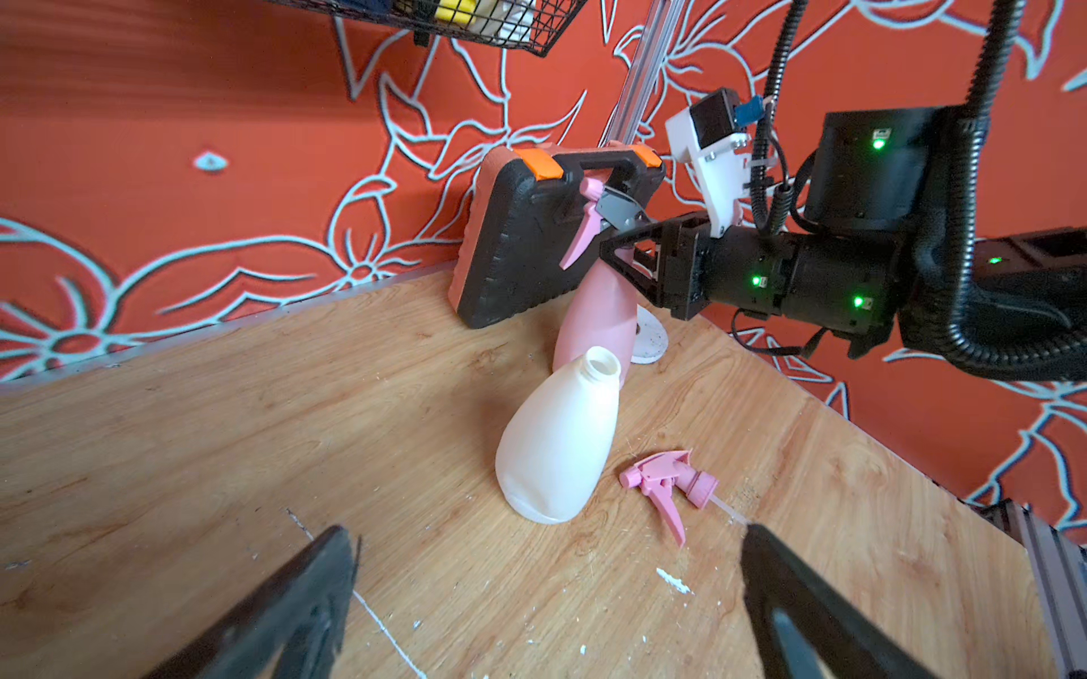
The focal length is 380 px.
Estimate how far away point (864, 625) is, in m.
0.064
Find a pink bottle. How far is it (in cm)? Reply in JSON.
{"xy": [602, 317], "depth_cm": 37.9}
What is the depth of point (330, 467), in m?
0.292
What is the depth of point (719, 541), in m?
0.339
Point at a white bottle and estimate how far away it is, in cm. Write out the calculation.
Position in the image: (560, 430)
Edge pixels: (514, 414), (610, 449)
Apparent span = √((610 − 514)² + (449 − 414)²) = 102 px
Real span ≈ 7.3 cm
Distance from the camera = focal length × real span / apparent span = 380 × 7.3 / 102 = 27.2 cm
